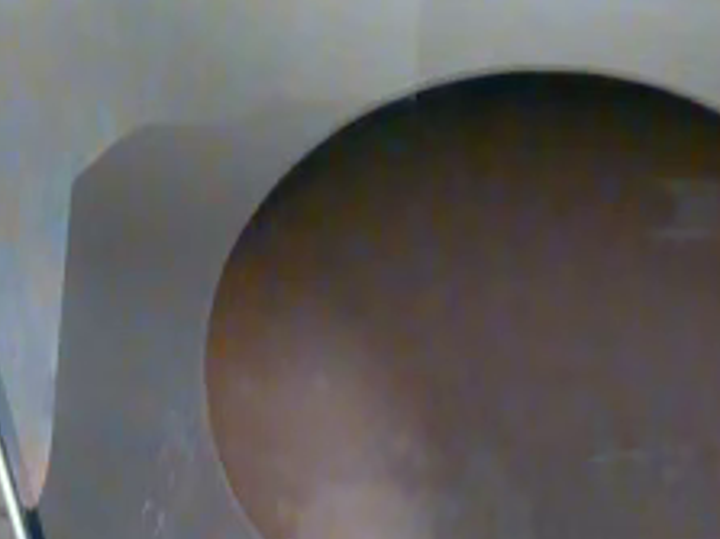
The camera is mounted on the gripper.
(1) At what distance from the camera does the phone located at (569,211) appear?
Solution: ~6.6 cm
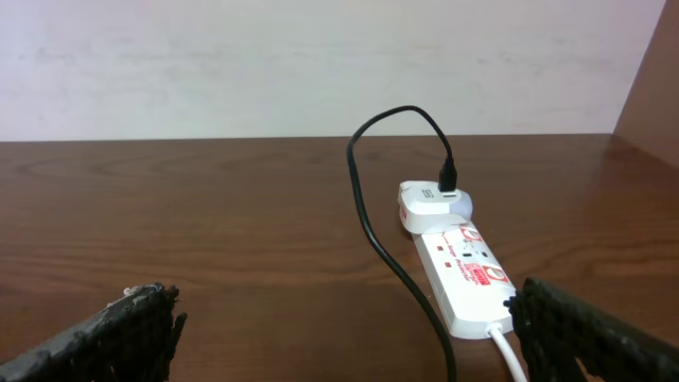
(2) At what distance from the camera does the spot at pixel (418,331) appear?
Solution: ~27.7 cm
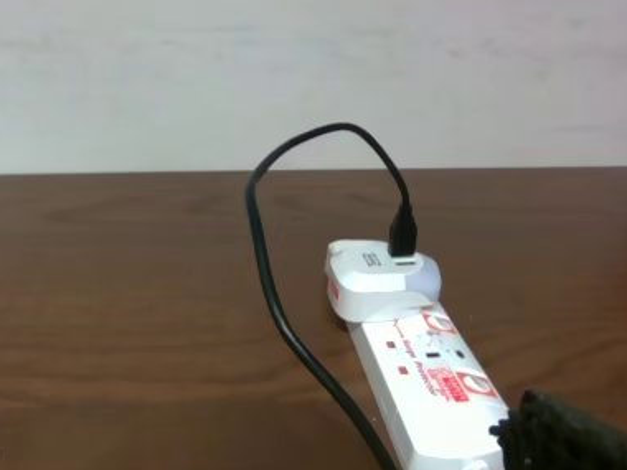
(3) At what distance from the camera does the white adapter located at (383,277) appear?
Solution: ~35.0 cm
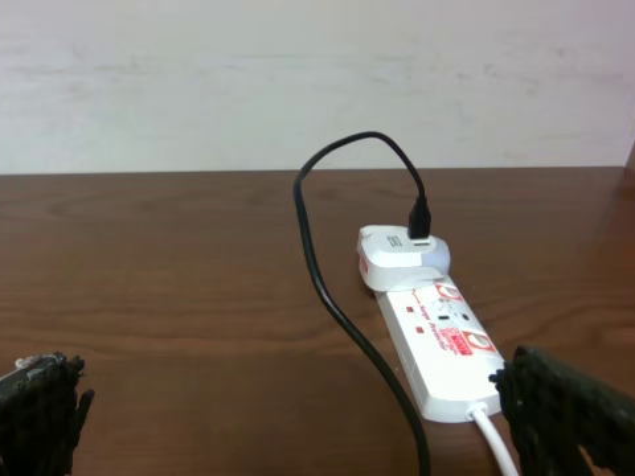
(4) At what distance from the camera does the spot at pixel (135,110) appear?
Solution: ~55.1 cm
